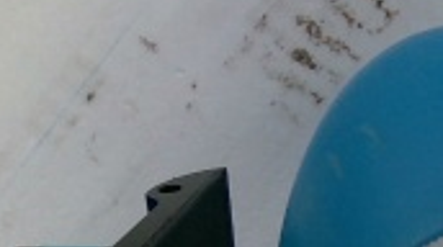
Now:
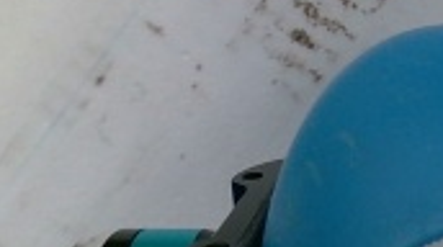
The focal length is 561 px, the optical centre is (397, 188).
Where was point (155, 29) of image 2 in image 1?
[149, 45]
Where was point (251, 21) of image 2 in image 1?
[250, 39]
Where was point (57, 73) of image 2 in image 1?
[46, 88]
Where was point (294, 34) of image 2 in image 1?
[296, 54]
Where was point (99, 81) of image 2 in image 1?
[89, 97]
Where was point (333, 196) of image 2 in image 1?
moved
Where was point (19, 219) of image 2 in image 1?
[2, 240]
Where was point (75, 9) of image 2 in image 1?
[67, 22]
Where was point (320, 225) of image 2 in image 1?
moved
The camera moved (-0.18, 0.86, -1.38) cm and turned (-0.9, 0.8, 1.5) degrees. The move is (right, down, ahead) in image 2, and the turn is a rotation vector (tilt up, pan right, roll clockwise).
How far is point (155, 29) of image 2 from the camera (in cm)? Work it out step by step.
In image 1: (149, 45)
Lens distortion: small
Without the rotation = (149, 45) rotated by (0.9, -0.8, -1.5) degrees = (135, 41)
Disparity in x = 135 - 155 = -20 px
Pixels from centre = 135 - 397 = -262 px
Depth = (focal length * move right - pixels from centre * move ahead) / disparity = (561 * (-0.18) - (-262) * (-1.38)) / (-20) = (-100.98 - 361.56) / (-20) = -462.54 / (-20) = 23.1 cm
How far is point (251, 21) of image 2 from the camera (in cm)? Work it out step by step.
In image 1: (250, 39)
Lens distortion: small
Without the rotation = (250, 39) rotated by (0.9, -0.8, -1.5) degrees = (237, 33)
Disparity in x = 237 - 251 = -14 px
Pixels from centre = 237 - 397 = -160 px
Depth = (focal length * move right - pixels from centre * move ahead) / disparity = (561 * (-0.18) - (-160) * (-1.38)) / (-14) = (-100.98 - 220.8) / (-14) = -321.78 / (-14) = 23.0 cm
